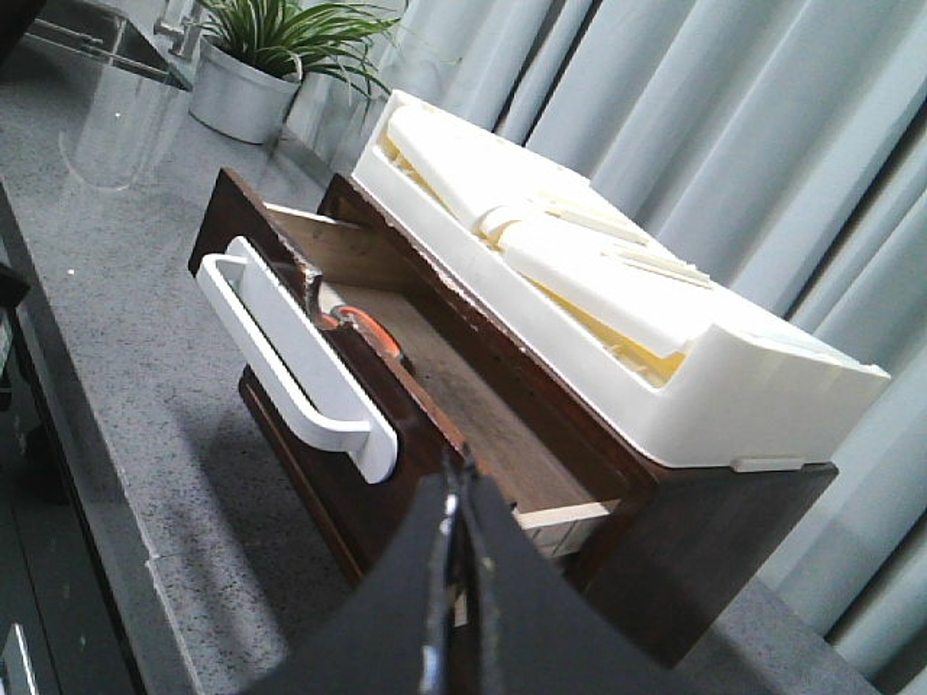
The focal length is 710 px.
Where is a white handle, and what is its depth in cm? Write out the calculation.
Position in the image: (294, 362)
Opposite edges: (265, 389), (326, 343)
Size in the image = √((326 − 265)² + (389 − 343)²) = 76 px
Actual size ≈ 4.0 cm
Distance from the camera = focal length × actual size ÷ size in the image = 710 × 4.0 ÷ 76 = 37.4 cm
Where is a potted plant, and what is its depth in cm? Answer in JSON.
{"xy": [258, 47], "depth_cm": 125.9}
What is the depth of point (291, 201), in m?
1.13
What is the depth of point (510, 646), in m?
0.07
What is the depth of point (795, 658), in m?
0.68
